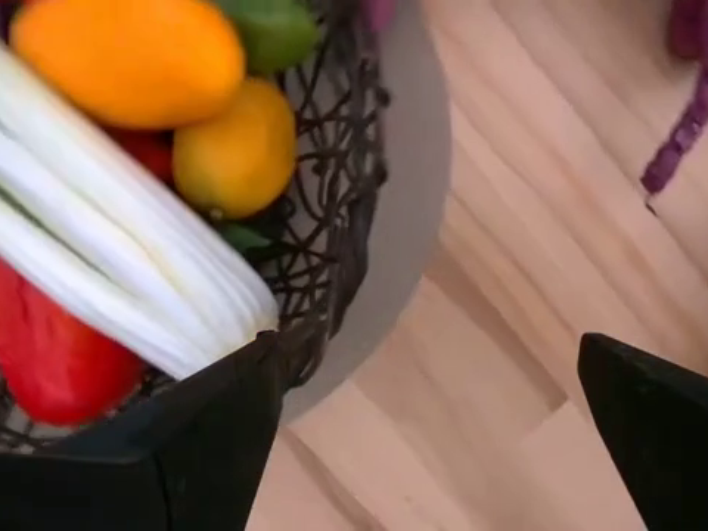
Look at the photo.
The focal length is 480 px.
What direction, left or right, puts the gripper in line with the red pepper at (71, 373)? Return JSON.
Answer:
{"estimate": "left"}
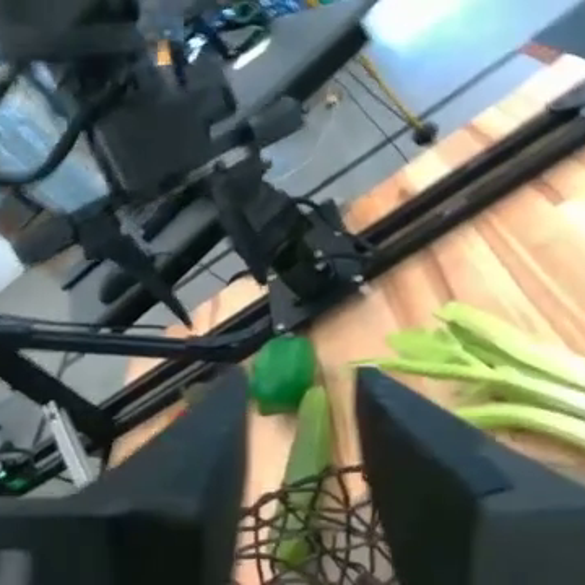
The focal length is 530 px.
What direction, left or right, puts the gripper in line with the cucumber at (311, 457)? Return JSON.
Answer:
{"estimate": "right"}
